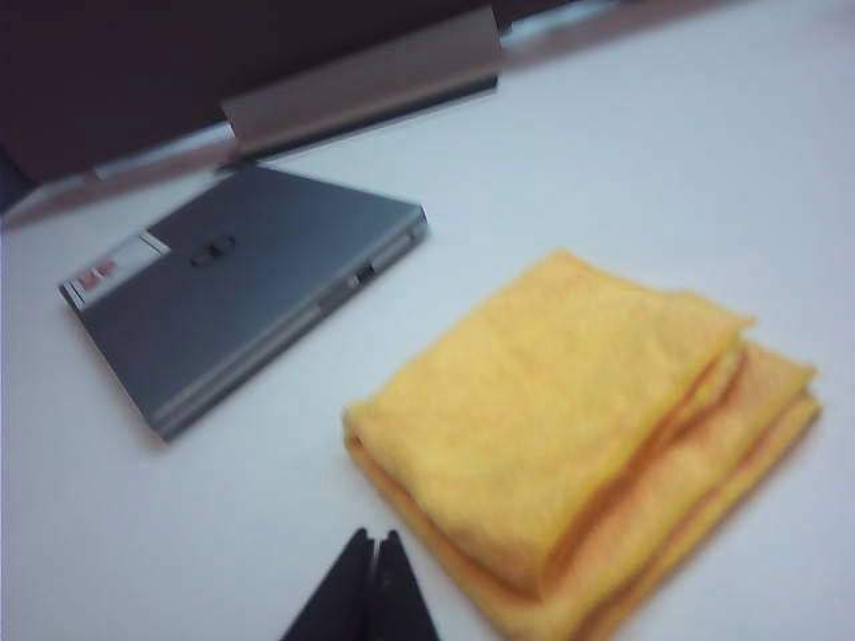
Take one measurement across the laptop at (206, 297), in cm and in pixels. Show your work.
Real span: about 22.6 cm
Edge pixels: (109, 365), (361, 191)
Span in the image = sqrt((361 - 109)^2 + (365 - 191)^2) = 306 px
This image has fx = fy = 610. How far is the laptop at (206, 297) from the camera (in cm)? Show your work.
Depth = focal length * real span / span in the image = 610 * 22.6 / 306 = 45.1 cm
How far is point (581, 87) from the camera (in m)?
0.543
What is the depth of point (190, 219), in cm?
59.3
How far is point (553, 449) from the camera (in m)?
0.233
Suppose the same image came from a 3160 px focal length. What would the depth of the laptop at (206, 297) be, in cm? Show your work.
Depth = focal length * real span / span in the image = 3160 * 22.6 / 306 = 233.4 cm
